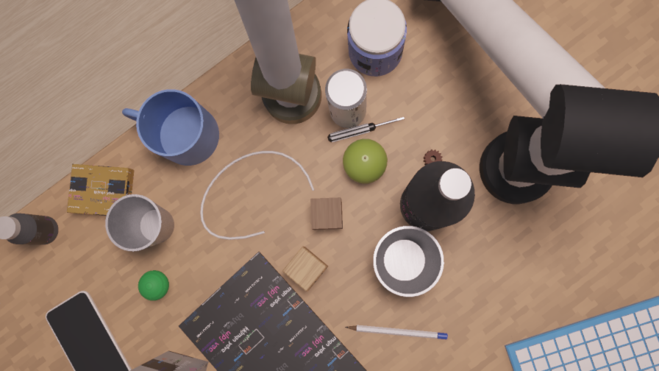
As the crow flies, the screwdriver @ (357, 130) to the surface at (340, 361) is 12.9 inches.
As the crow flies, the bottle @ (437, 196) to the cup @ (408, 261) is 10.3 inches.
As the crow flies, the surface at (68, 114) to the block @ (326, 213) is 38.0 inches.
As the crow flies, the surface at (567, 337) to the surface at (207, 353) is 19.7 inches.
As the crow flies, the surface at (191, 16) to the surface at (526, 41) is 43.9 inches.
